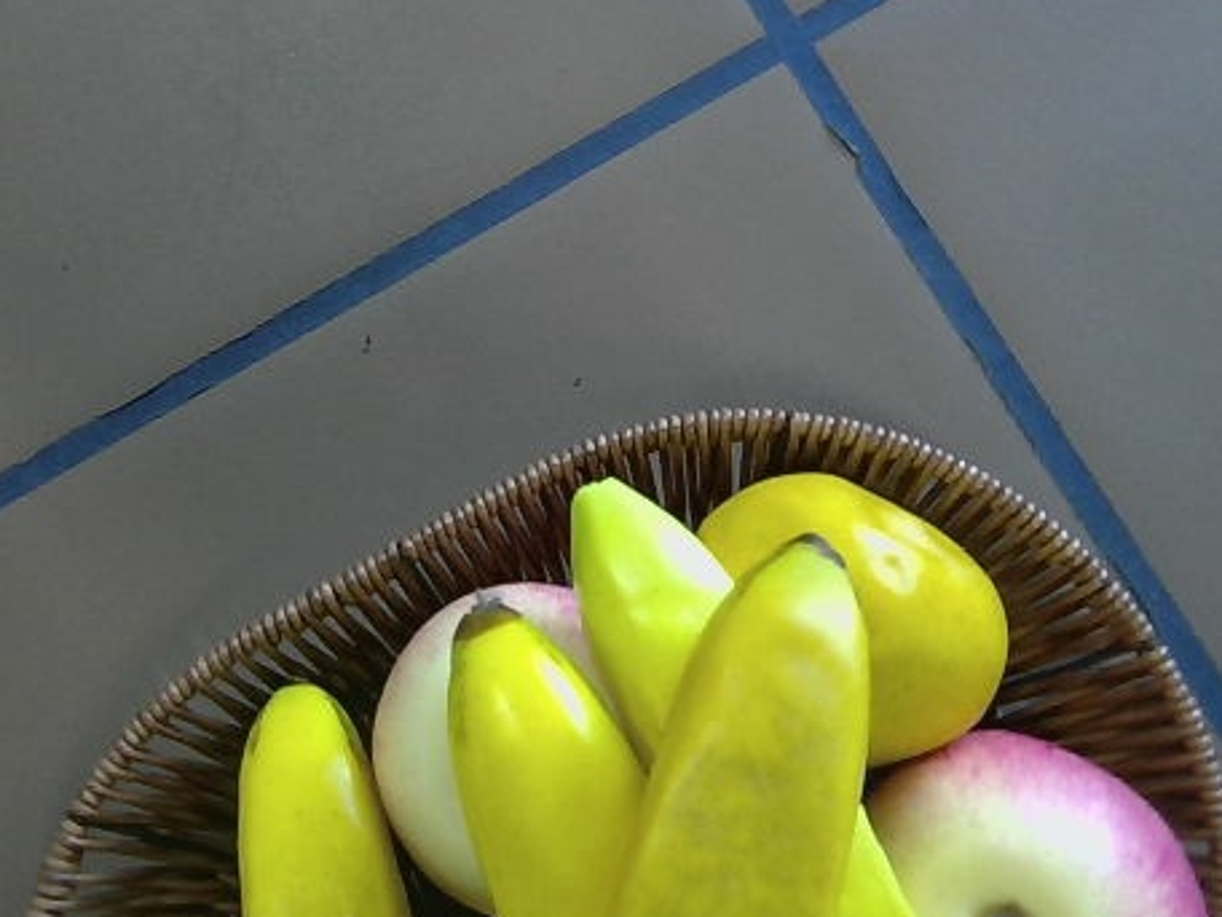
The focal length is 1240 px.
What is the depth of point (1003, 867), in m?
0.269
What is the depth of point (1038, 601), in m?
0.327
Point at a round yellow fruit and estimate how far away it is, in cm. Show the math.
Position in the image: (928, 599)
Edges: (782, 475), (972, 724)
Apparent size = √((972 - 782)² + (724 - 475)²) = 313 px
True size ≈ 7.2 cm
Depth = focal length × true size / apparent size = 1240 × 7.2 / 313 = 28.5 cm
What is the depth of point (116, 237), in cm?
39.0
